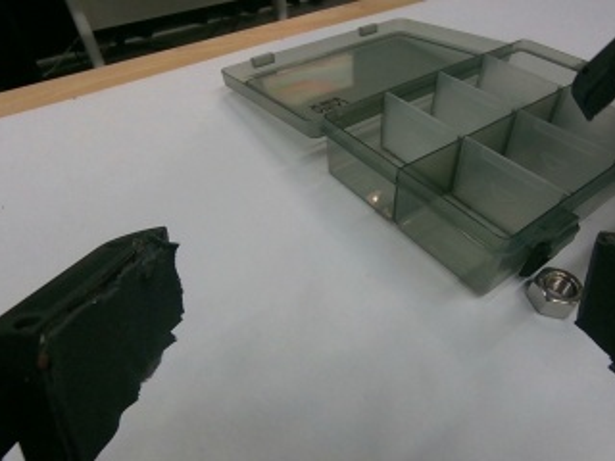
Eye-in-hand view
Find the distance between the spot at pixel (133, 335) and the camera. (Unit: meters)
Roughly 0.075m.
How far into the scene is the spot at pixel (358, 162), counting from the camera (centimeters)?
Maybe 23.6cm.
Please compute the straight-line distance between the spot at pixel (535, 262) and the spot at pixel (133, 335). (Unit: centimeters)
About 18.0cm.
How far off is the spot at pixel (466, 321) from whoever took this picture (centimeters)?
Around 18.9cm.
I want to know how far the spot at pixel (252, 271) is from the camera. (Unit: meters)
0.217m or so.
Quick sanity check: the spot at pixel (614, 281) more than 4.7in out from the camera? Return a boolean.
false
